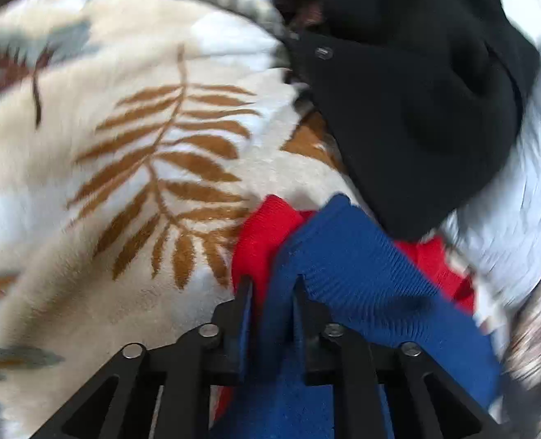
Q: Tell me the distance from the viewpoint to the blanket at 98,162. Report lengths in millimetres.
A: 93 millimetres.
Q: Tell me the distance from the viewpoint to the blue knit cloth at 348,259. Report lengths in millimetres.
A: 126 millimetres.
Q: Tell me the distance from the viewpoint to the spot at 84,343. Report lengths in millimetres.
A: 68 millimetres.
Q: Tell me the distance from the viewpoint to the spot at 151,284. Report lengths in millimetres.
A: 92 millimetres.
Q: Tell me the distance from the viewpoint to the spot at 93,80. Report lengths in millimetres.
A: 100 millimetres.
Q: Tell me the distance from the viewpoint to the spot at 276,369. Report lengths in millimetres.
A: 92 millimetres.
